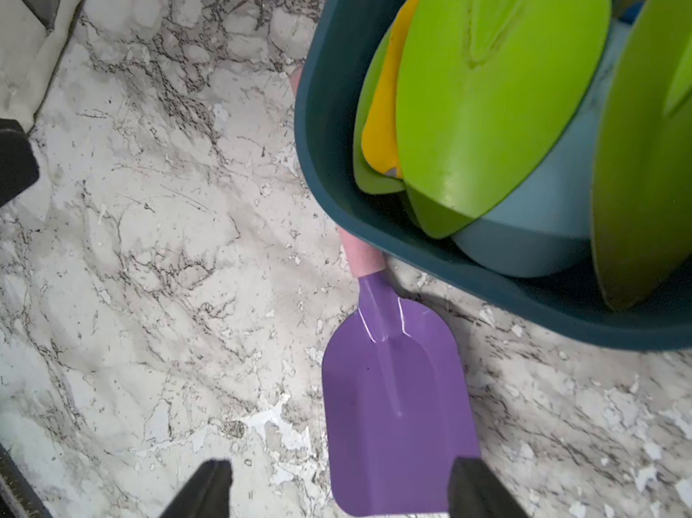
> Operator check: the purple shovel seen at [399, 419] left or right of TCP? Reply in plain English.
Right, that's it.
> Give the along-axis distance from the fingertip plane to the purple shovel. In millimeters, please. Reply in plain English.
Close to 83mm.
